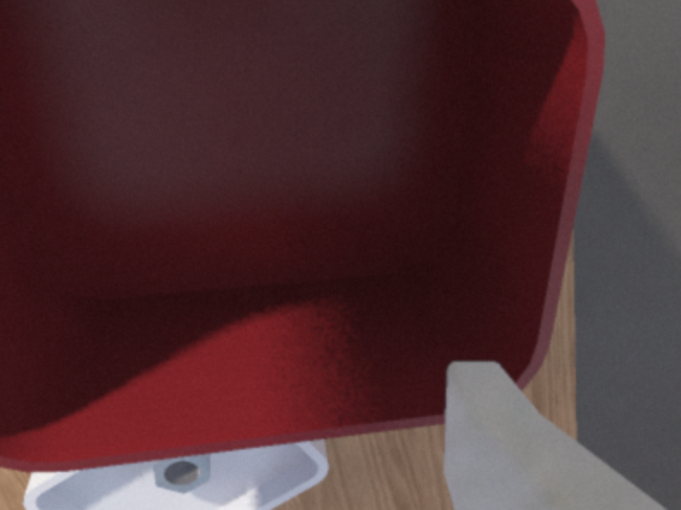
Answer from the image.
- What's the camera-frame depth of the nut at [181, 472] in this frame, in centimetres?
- 32.7 centimetres
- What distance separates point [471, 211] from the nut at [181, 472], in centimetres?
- 19.6 centimetres
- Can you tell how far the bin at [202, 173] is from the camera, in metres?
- 0.250 metres
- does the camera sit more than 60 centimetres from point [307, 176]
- No
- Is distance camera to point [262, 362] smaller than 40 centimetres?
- Yes
